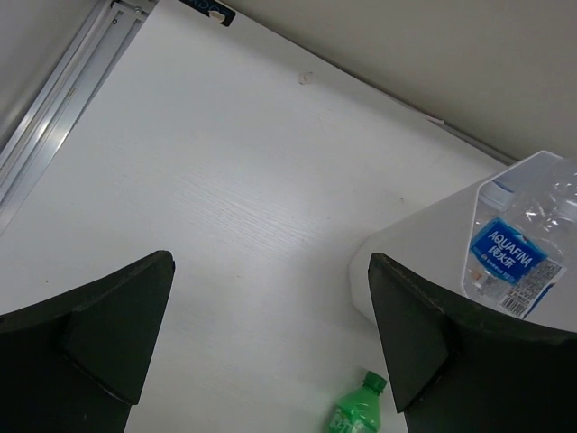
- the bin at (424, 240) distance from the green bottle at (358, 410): 27 centimetres
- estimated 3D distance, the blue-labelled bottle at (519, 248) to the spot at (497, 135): 42 centimetres
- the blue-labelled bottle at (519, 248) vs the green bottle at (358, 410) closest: the blue-labelled bottle
